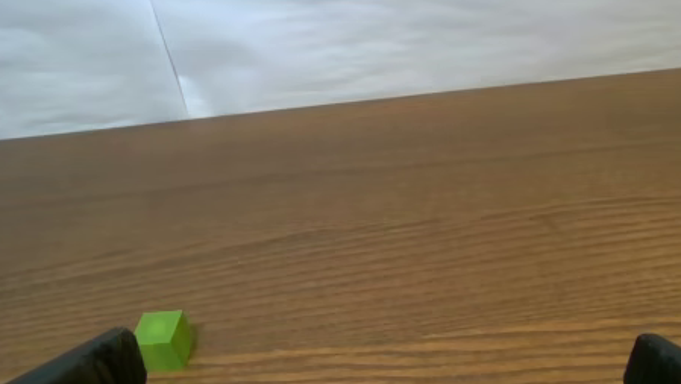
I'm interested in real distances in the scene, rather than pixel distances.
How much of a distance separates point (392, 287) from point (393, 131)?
23.8 centimetres

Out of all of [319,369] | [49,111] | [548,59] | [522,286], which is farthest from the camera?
[49,111]

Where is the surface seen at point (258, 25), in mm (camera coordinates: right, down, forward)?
(-92, -191, 583)

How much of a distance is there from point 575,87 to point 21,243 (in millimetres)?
601

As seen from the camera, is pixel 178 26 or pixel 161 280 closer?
pixel 161 280

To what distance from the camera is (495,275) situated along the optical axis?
340 mm

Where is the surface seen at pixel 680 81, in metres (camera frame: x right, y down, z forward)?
(0.399, -0.131, 0.549)

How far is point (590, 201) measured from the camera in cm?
39.2

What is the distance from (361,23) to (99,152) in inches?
13.30

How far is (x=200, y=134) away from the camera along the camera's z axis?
1.971ft

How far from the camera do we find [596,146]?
461 millimetres

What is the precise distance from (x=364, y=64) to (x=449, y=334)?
38.7 cm

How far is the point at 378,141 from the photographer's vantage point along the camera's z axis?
52.7 cm

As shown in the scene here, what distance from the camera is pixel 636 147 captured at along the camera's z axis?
17.65 inches

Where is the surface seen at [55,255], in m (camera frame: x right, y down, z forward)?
(-0.241, 0.055, 0.440)

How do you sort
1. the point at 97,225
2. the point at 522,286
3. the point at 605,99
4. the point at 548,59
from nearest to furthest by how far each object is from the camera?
1. the point at 522,286
2. the point at 97,225
3. the point at 605,99
4. the point at 548,59

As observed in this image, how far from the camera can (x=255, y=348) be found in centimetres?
32.1

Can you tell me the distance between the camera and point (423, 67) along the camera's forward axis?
0.600m

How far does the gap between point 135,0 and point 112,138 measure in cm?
16.4

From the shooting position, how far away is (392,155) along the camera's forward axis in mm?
498

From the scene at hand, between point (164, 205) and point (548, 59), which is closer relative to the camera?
point (164, 205)

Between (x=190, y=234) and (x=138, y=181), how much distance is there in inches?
5.02

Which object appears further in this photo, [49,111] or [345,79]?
[49,111]
